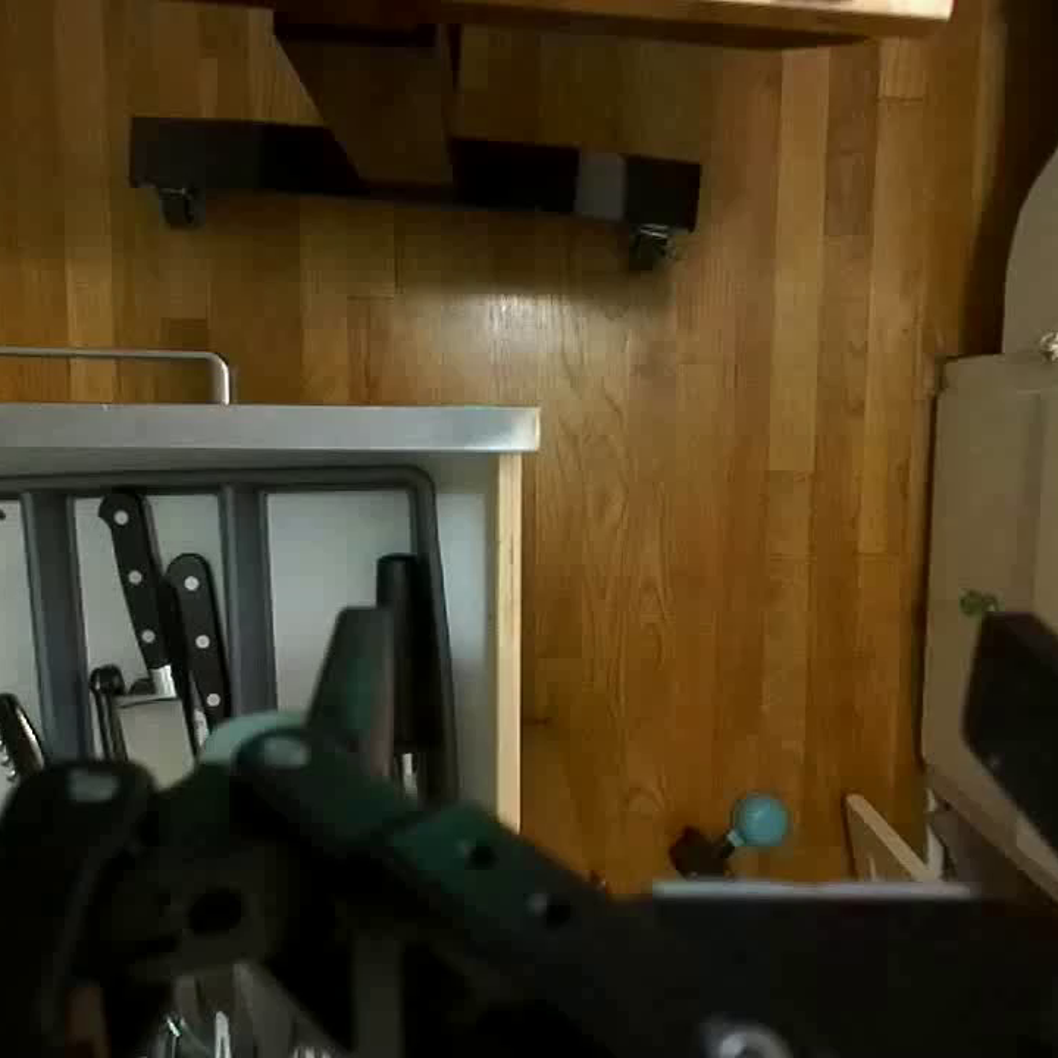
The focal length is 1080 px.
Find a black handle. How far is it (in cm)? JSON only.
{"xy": [206, 651], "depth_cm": 60.0}
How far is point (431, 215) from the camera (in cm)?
128.7
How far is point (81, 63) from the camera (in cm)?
124.0
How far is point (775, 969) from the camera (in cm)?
8.6
